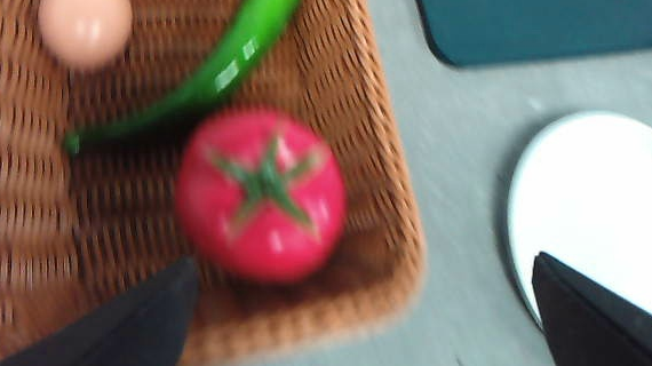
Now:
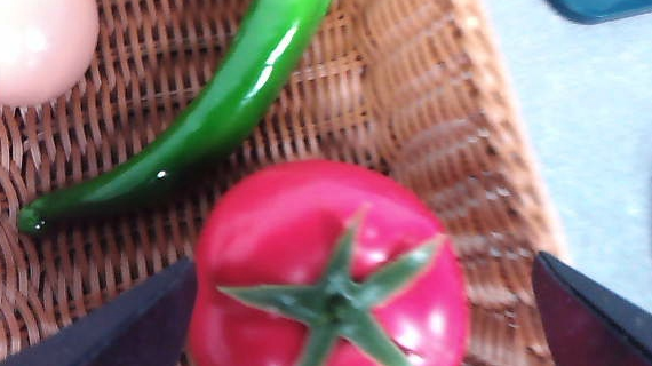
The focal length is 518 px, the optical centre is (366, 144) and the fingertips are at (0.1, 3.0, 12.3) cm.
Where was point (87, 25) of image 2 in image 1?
[124, 25]
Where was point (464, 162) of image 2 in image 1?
[358, 133]
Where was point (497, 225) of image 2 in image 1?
[375, 176]
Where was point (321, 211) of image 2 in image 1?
[263, 129]
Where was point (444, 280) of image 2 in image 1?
[331, 182]
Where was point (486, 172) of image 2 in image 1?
[369, 137]
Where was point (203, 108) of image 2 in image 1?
[191, 83]
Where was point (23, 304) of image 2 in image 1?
[60, 197]
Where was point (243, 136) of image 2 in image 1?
[216, 107]
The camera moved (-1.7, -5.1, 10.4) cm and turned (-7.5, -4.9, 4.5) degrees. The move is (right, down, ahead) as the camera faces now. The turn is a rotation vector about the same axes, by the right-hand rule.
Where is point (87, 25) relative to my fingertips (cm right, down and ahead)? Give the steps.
In image 1: (124, 25)
Lens distortion: small
Without the rotation = (124, 25) rotated by (7.5, 4.9, -4.5) degrees = (157, -25)
Shift in x = 157 − 87 = 70 px
Pixels from centre = 157 − 366 = -209 px
Depth = (focal length × move right − pixels from centre × move ahead) / shift = (518 × (-1.7) − (-209) × 10.4) / 70 = (-880.6 − (-2173.6)) / 70 = 1293 / 70 = 18.5 cm
Right of the camera = (x − centre x) × depth / focal length = (87 − 366) × 18.5 / 518 = -10.0 cm
Down from the camera = (y − centre y) × depth / focal length = (25 − 144) × 18.5 / 518 = -4.2 cm
Offset = (right, down, depth) − fingertips = (-10.0, -4.2, 18.5) − (0.1, 3.0, 12.3) = (-10.1, -7.2, 6.2) cm
If I closed now, would that point be between the fingertips? no
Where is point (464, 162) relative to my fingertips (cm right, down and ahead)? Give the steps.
In image 1: (358, 133)
Lens distortion: small
Without the rotation = (358, 133) rotated by (7.5, 4.9, -4.5) degrees = (399, 63)
Shift in y = 63 − 162 = -99 px
Pixels from centre = 63 − 144 = -81 px
Depth = (focal length × move down − pixels from centre × move ahead) / shift = (518 × (-5.1) − (-81) × 10.4) / (-99) = (-2641.8 − (-842.4)) / (-99) = -1799.4 / (-99) = 18.2 cm
Right of the camera = (x − centre x) × depth / focal length = (464 − 366) × 18.2 / 518 = 3.4 cm
Down from the camera = (y − centre y) × depth / focal length = (162 − 144) × 18.2 / 518 = 0.6 cm
Offset = (right, down, depth) − fingertips = (3.4, 0.6, 18.2) − (0.1, 3.0, 12.3) = (3.3, -2.4, 5.9) cm
If I closed now, would that point be between the fingertips? no
